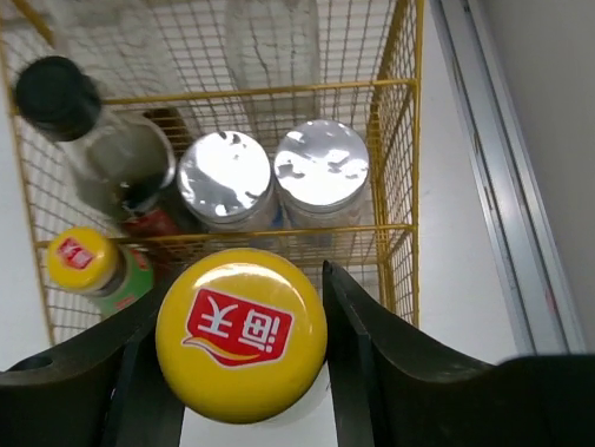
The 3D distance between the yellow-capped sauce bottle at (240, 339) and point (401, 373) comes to 3.6 centimetres.
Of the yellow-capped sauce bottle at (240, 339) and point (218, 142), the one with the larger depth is point (218, 142).
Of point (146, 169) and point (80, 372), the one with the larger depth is point (146, 169).
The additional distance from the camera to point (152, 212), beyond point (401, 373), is 21.0 centimetres.
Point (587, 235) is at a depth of 43.7 centimetres.
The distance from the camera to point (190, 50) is 51.8 centimetres.
